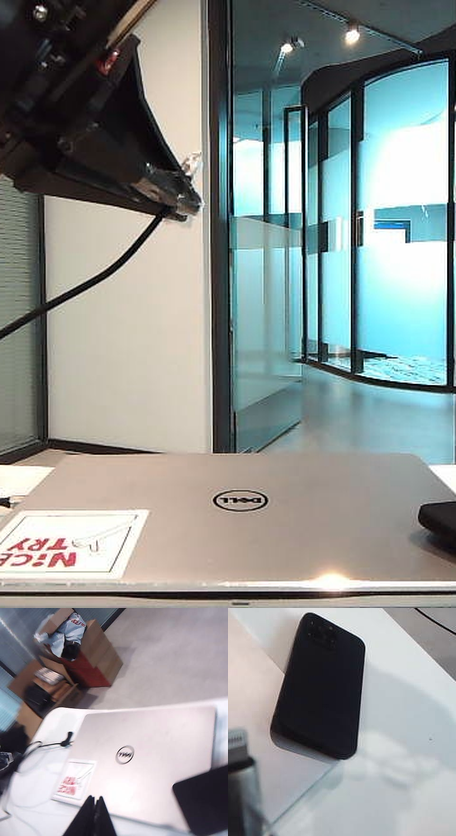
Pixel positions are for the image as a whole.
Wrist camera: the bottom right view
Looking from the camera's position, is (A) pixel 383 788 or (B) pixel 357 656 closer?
(A) pixel 383 788

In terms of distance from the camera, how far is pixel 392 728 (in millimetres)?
427

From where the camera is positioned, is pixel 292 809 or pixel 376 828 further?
pixel 376 828

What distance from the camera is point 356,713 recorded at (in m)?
0.39

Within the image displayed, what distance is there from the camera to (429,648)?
1.53 metres

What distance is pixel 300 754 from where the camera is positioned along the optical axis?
34.7 cm

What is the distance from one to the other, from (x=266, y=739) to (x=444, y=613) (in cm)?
148.1

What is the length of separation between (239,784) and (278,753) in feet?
0.85

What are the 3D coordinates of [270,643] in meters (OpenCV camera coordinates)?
(-0.074, -0.082, 0.408)

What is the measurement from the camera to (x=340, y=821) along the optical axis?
0.36 metres

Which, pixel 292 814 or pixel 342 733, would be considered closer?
pixel 292 814

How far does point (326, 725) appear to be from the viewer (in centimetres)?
36.0

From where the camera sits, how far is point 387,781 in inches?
15.66

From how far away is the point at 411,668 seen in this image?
480 mm

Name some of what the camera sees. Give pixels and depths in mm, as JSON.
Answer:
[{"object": "phone", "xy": [319, 685], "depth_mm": 380}]

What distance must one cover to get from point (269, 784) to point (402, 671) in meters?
0.23

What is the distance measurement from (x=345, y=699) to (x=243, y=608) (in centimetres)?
14.9

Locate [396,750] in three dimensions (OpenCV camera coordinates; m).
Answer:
(0.054, 0.028, 0.418)
